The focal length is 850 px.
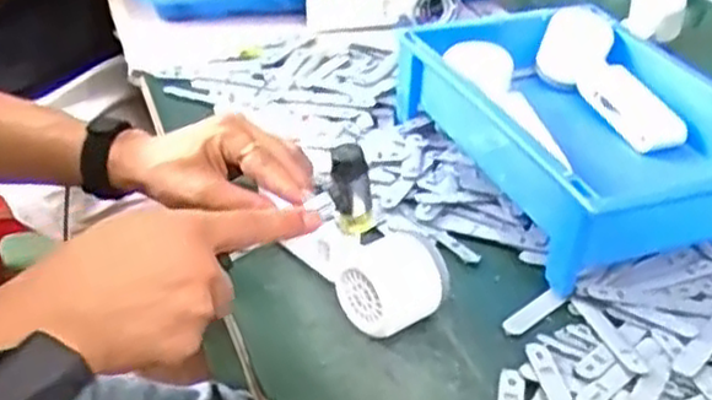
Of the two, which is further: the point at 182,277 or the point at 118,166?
the point at 118,166

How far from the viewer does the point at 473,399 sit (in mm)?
520

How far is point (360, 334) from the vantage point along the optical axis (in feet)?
1.848

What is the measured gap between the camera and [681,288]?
61.3 cm

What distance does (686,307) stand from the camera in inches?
23.53

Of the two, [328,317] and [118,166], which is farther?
[118,166]

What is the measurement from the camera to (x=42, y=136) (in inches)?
25.19

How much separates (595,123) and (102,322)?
0.519m

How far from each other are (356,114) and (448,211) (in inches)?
6.58

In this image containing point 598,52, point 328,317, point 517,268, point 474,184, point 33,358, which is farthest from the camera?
point 598,52

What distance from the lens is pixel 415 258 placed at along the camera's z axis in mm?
541

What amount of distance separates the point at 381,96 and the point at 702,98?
286mm

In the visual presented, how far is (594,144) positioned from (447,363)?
32.9 cm

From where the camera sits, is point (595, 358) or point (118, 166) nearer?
point (595, 358)

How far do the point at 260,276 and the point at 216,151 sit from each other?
0.102m

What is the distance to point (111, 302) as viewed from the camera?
16.83 inches

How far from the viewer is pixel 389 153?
0.744 meters

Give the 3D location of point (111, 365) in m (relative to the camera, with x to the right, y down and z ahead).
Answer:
(-0.127, 0.085, 0.435)

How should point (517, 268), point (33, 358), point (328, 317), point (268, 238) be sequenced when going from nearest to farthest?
point (33, 358) < point (268, 238) < point (328, 317) < point (517, 268)

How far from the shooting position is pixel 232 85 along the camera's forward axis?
84.6 centimetres

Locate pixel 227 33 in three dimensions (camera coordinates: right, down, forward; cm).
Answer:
(-14.1, -18.2, 94.6)

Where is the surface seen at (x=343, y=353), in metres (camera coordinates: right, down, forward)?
(-0.008, 0.100, 0.548)

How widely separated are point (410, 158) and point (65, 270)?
0.375 meters
